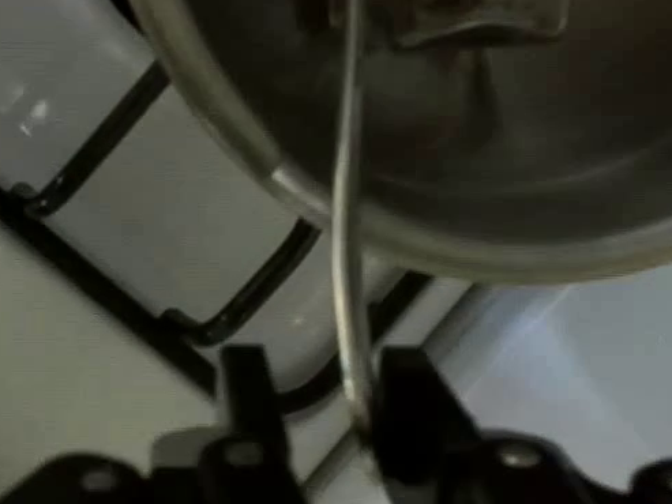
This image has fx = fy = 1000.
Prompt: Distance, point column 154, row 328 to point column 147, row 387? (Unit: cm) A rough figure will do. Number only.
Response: 2

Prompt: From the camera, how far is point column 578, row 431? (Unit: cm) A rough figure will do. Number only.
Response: 29

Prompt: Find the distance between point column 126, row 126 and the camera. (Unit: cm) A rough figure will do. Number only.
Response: 23

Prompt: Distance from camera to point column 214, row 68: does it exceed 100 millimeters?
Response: yep

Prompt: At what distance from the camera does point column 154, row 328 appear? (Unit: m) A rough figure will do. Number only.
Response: 0.28

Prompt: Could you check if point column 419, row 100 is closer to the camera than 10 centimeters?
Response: nope

